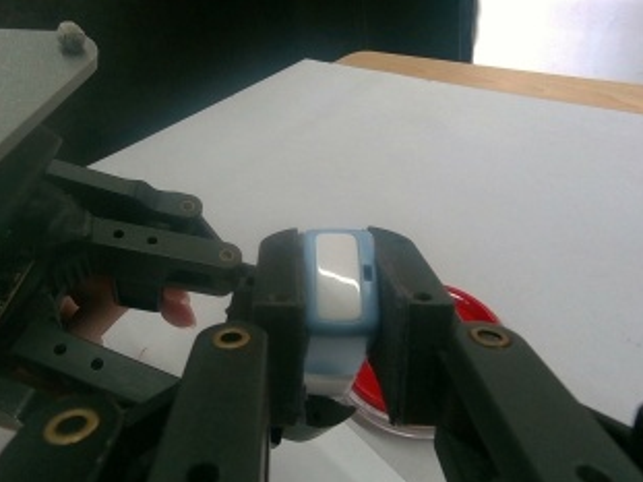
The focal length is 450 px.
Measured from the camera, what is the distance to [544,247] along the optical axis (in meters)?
0.26

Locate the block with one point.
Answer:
[335, 294]

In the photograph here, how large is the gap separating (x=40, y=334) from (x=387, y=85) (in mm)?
436

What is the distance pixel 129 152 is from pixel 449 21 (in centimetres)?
143.9

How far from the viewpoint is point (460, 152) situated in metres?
0.36

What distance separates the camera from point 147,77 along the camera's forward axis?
1060 millimetres

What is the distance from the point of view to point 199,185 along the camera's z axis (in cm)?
38.7

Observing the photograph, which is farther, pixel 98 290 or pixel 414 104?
pixel 414 104

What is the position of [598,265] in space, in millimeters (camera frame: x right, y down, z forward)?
(146, 13, 247)

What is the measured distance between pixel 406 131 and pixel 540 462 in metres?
0.37

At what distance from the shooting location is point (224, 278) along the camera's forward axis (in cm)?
14.3

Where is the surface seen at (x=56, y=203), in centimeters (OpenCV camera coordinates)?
(-7.7, -1.1, 12.6)

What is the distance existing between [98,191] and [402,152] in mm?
277

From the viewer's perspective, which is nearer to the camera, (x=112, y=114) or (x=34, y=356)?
(x=34, y=356)

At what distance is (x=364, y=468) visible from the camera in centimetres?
18.4

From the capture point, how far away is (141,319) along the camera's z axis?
10.76 inches

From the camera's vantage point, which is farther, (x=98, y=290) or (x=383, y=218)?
(x=383, y=218)

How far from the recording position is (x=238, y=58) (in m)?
1.18
